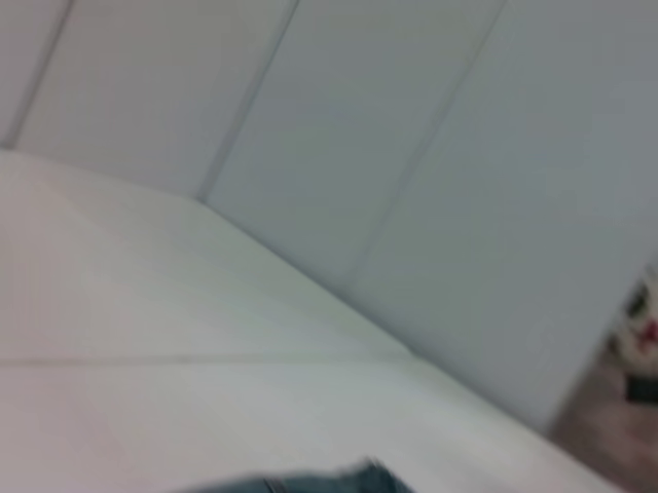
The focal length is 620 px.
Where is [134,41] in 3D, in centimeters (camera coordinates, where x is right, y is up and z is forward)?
(-28.9, 32.1, 97.2)

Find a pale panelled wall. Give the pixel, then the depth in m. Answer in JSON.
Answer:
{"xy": [411, 154], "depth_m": 0.995}

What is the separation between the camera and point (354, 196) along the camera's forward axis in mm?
1045

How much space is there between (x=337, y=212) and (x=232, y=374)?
21.19 inches

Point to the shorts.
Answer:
(320, 481)

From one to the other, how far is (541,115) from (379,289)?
1.152ft

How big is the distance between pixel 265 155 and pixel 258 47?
0.194 m

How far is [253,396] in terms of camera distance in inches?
21.26

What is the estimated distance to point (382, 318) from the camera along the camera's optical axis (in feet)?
3.256

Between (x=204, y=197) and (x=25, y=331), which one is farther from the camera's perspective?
(x=204, y=197)

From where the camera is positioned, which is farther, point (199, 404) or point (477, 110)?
point (477, 110)

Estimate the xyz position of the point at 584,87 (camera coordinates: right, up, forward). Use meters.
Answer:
(0.357, 0.220, 0.861)

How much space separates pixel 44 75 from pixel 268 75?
41.6 centimetres

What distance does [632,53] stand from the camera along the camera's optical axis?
32.74 inches

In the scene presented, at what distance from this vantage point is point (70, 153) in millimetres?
965

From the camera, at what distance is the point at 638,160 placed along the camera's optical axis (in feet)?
2.669

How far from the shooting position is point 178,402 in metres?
0.474

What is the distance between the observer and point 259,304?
79.5cm
